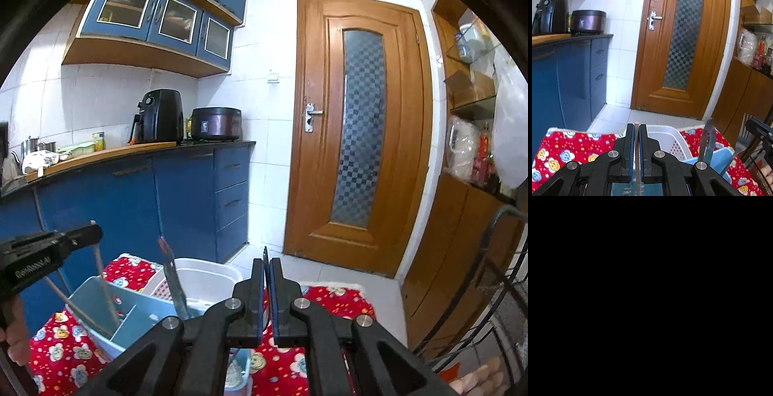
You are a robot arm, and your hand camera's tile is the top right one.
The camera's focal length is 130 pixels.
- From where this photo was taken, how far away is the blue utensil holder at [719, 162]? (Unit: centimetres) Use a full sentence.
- In camera coordinates, the blue utensil holder at [719, 162] has a depth of 19.6cm.
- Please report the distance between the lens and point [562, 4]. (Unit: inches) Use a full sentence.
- Point [562, 4] has a depth from the camera of 21.2in.
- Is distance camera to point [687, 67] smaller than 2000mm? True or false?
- true
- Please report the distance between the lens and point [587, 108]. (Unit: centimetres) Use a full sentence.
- Measured from the camera, point [587, 108] is 100.2cm away.
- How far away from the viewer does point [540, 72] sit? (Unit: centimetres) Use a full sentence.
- Measured from the camera, point [540, 72] is 39.8cm away.
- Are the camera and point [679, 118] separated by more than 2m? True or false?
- false
